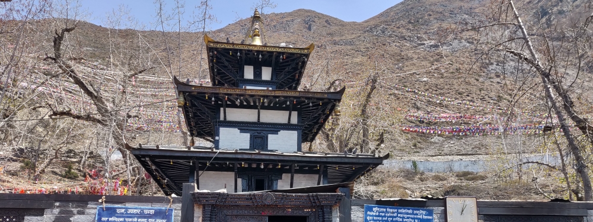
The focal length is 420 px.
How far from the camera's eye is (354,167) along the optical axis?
42.2ft

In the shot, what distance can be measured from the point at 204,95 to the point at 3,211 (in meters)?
5.92

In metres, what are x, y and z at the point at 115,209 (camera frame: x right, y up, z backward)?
(-4.05, -2.22, -9.48)

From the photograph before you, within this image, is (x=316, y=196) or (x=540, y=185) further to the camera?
(x=540, y=185)

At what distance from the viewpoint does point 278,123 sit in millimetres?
14219

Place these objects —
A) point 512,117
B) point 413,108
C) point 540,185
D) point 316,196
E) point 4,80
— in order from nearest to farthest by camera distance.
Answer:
point 316,196
point 512,117
point 4,80
point 540,185
point 413,108

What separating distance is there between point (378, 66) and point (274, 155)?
835 inches

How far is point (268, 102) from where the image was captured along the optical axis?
13.9 metres

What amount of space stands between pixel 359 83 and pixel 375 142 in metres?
4.84

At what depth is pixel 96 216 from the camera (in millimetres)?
9359

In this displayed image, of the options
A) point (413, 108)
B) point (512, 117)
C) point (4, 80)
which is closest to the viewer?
point (512, 117)

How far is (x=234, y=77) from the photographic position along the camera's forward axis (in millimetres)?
15859

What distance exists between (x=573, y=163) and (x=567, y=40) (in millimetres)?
3794

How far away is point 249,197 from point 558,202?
7.69 metres

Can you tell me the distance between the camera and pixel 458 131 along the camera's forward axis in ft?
203

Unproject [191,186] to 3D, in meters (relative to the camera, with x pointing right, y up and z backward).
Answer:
(-2.46, -1.79, -9.94)

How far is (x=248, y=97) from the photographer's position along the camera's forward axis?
13508 mm

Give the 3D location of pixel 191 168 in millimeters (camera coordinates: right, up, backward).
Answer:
(-3078, -1682, -12352)

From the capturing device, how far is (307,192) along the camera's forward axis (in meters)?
10.6

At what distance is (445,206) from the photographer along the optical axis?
10.4 m

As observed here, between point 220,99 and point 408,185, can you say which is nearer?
point 220,99

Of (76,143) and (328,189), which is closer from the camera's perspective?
(328,189)

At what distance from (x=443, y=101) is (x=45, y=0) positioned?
6288 cm
